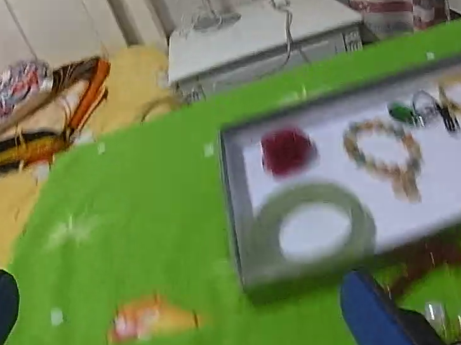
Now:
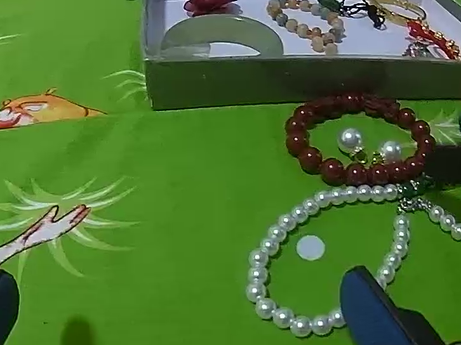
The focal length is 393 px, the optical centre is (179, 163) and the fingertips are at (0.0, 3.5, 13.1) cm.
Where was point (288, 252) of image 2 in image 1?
out of view
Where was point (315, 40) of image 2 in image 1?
[395, 183]
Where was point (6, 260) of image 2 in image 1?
out of view
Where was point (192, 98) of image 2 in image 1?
[286, 294]
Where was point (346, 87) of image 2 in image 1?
[426, 247]
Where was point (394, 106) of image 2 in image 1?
out of view
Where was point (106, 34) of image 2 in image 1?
[193, 208]
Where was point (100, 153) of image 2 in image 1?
out of view
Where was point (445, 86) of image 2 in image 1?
out of view
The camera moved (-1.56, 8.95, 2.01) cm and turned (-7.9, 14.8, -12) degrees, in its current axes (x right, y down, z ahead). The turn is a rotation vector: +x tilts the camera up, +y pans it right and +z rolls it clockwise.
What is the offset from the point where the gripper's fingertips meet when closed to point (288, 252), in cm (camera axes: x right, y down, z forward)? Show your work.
In image 1: out of view, so can't triangulate
Depth ≈ 15.1 cm
Right of the camera ≈ 4.4 cm
Down from the camera ≈ 3.6 cm
Offset = (right, down, depth) - fingertips = (4.4, 3.6, 15.1) - (0.0, 3.5, 13.1) = (4.4, 0.1, 2.0) cm
Would closing now pinch that exact spot? no
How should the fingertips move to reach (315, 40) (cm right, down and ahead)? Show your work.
In image 1: (395, 183)
Lens distortion: too large to triangulate
Depth ≈ 25.6 cm
Right of the camera ≈ 9.6 cm
Down from the camera ≈ -8.7 cm
Offset = (right, down, depth) - fingertips = (9.6, -8.7, 25.6) - (0.0, 3.5, 13.1) = (9.6, -12.2, 12.5) cm
Would closing now pinch that exact spot? no
